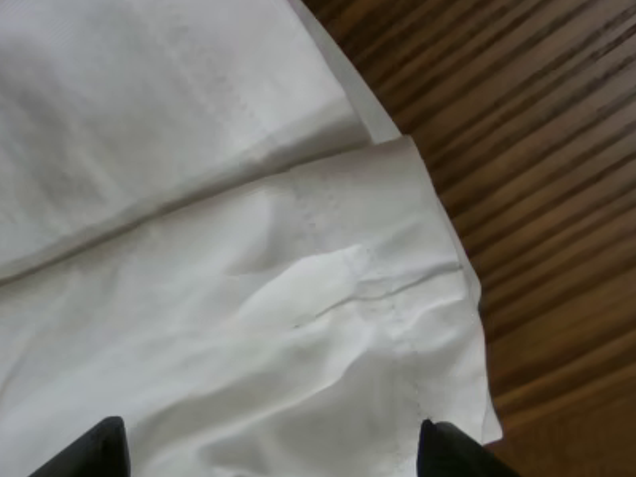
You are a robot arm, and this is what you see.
Report the distance the white cloth seen at [255, 324] lies ahead of the fingertips along the gripper's heading. Roughly is fine. 6 centimeters
